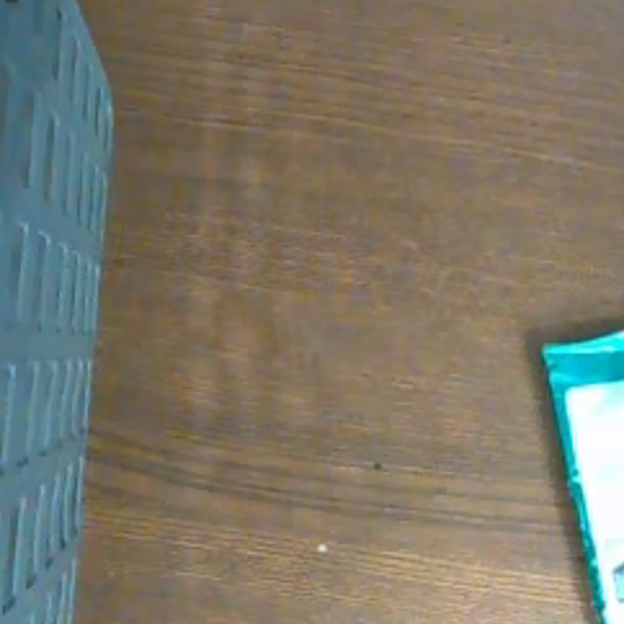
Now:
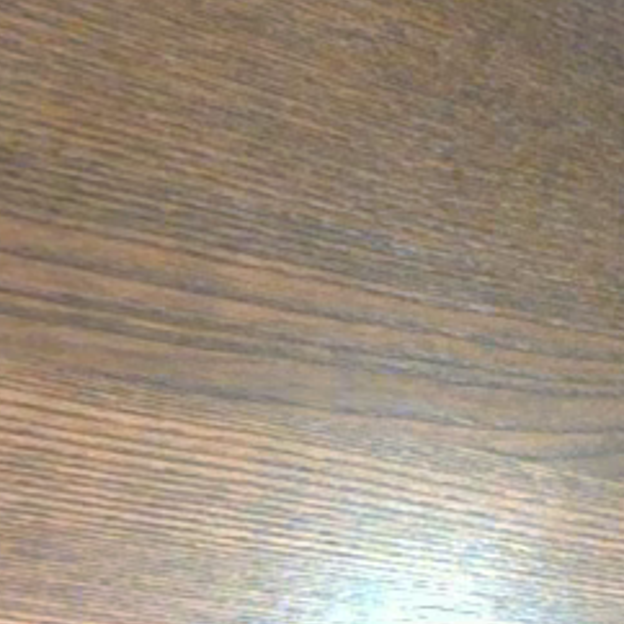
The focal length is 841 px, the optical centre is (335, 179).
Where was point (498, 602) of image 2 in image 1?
out of view
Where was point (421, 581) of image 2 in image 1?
out of view
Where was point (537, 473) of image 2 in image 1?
out of view
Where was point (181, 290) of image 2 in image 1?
[549, 506]
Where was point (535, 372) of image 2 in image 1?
out of view
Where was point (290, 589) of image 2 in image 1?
out of view
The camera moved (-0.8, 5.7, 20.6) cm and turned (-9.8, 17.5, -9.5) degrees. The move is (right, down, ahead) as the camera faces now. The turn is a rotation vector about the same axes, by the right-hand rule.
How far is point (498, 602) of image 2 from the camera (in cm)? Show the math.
Same point in image 1: out of view, so can't triangulate
Estimated depth ≈ 20.9 cm
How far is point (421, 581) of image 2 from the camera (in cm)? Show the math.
Same point in image 1: out of view, so can't triangulate
Estimated depth ≈ 20.3 cm
